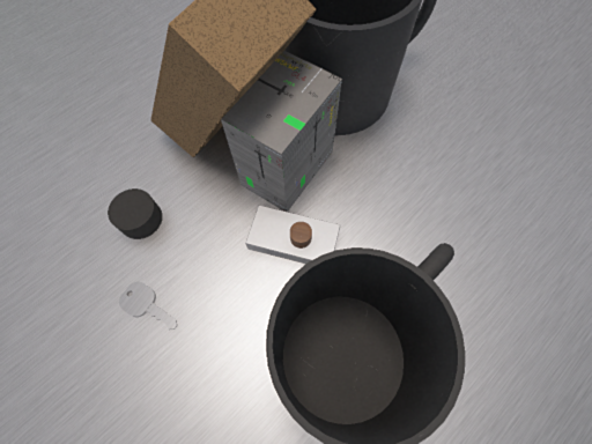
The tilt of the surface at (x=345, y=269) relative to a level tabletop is 90 degrees.
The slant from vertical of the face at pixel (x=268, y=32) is 59 degrees.
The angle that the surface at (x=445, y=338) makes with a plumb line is 0 degrees.
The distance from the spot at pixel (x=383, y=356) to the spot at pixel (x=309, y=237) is 9 cm.
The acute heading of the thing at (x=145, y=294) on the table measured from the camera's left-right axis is 33 degrees.
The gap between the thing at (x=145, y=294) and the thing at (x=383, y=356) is 7 cm.
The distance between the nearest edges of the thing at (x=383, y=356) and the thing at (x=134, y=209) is 12 cm.
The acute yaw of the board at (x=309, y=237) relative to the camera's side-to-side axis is 15 degrees.
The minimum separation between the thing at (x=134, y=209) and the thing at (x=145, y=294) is 3 cm.
